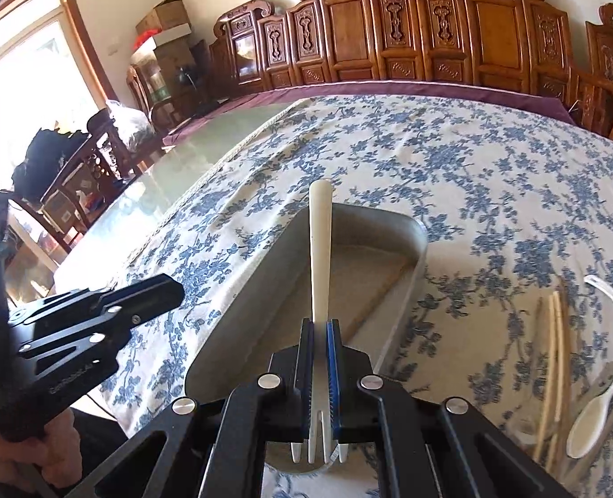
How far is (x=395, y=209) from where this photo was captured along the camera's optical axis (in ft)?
0.99

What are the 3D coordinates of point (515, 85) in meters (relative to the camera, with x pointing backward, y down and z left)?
(-0.736, -0.705, -0.860)

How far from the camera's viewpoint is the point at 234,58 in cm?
145.3

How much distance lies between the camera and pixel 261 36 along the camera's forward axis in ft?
4.15

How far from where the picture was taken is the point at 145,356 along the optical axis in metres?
0.26

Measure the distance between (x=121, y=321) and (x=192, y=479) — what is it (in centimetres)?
9.9

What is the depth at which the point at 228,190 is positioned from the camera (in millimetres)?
444

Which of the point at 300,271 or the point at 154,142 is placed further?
the point at 154,142

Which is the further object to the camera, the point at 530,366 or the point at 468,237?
the point at 468,237

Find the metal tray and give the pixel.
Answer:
(415, 268)

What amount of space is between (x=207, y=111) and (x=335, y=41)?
90.9cm

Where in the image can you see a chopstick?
(551, 361)

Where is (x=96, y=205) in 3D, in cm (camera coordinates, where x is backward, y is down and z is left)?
(-101.9, -21.9, 101.3)

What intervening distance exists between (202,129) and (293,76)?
81.5 cm

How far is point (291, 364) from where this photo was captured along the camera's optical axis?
0.300 ft

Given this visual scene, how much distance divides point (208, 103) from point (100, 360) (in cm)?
189.9

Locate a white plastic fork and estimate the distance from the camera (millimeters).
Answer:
(320, 272), 121 millimeters

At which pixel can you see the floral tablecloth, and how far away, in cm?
(499, 175), 29.5 cm

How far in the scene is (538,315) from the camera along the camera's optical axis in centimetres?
16.8

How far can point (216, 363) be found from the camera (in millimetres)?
194
